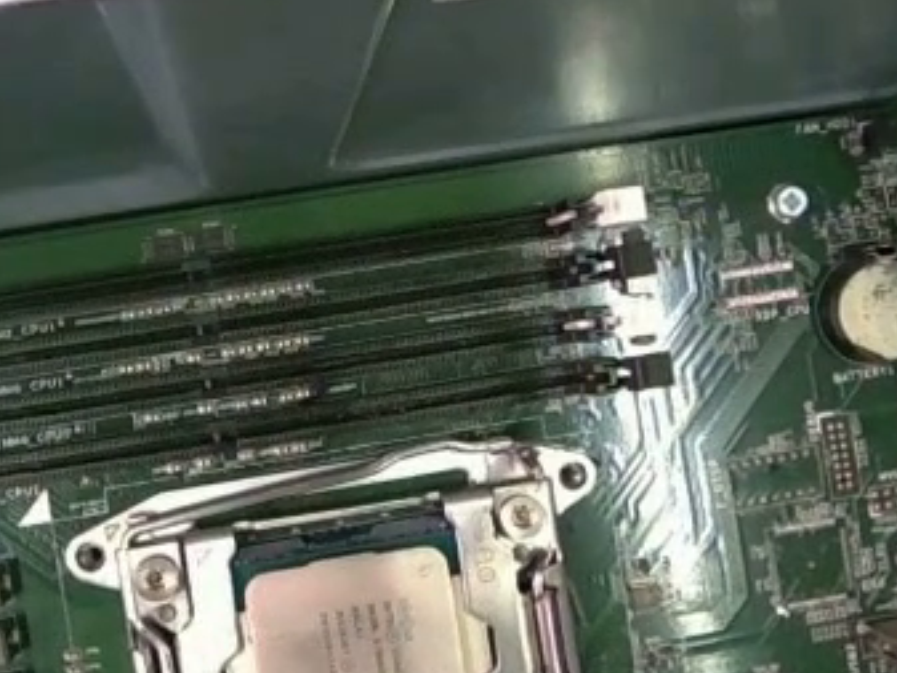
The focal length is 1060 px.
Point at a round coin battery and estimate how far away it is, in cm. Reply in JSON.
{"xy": [877, 307], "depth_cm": 20.7}
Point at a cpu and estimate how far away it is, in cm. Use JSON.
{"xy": [331, 647], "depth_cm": 19.7}
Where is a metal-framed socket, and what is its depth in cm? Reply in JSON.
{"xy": [544, 647], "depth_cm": 20.2}
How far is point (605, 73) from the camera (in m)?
0.150
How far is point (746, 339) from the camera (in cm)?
21.2
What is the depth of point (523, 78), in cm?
14.6
